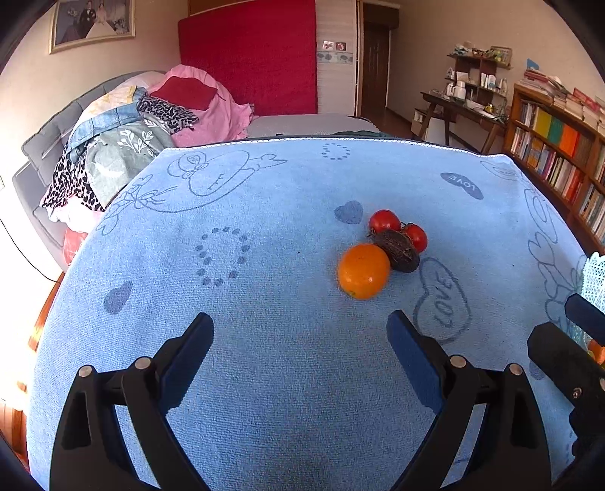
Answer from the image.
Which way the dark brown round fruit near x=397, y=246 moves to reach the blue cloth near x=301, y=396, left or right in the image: left.
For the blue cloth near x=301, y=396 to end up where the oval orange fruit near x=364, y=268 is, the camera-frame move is 4.2 cm right, 7.4 cm up and 3.5 cm forward.
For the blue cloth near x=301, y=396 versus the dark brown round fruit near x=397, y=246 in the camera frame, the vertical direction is down.
